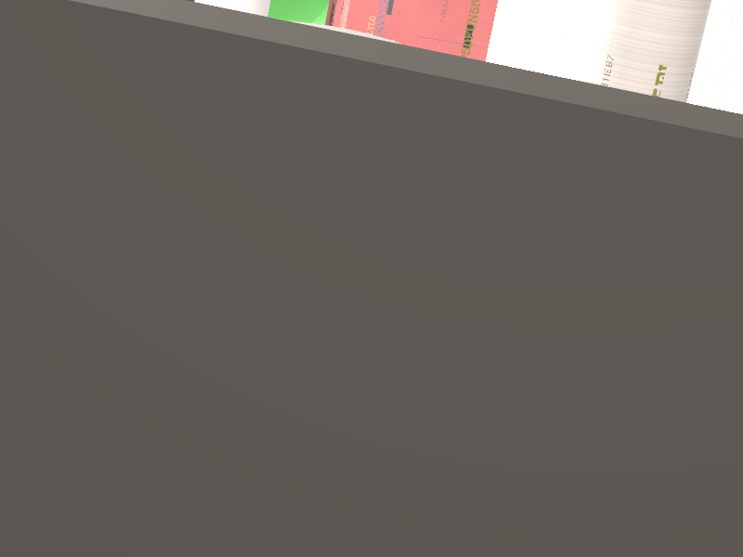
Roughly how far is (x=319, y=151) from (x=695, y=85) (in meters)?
1.01

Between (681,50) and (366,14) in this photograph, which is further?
(681,50)

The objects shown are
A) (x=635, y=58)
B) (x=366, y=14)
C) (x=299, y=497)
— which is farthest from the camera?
(x=635, y=58)

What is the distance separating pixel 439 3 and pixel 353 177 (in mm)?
493

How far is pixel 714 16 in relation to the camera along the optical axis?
160.4 centimetres

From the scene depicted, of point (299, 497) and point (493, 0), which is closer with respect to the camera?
point (299, 497)

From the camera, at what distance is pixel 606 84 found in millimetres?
980

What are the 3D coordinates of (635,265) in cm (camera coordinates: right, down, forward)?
(4.5, -0.2, 33.4)

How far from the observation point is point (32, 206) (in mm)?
342

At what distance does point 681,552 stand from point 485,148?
0.08 metres

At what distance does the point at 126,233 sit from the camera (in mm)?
342

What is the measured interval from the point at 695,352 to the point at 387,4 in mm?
497

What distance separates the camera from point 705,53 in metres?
1.43

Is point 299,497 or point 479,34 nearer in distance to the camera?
point 299,497

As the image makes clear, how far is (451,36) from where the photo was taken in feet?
2.70

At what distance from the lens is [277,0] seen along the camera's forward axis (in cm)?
114.2

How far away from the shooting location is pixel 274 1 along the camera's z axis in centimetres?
114.2

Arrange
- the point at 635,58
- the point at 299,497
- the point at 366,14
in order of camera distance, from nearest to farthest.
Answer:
1. the point at 299,497
2. the point at 366,14
3. the point at 635,58

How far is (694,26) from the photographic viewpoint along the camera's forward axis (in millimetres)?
974

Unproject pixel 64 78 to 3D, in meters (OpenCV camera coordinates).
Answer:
(-0.052, -0.034, 0.335)

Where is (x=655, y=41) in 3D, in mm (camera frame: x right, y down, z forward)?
(139, -116, 968)

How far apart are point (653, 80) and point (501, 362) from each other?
65.3cm

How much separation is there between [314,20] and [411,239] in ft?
2.67
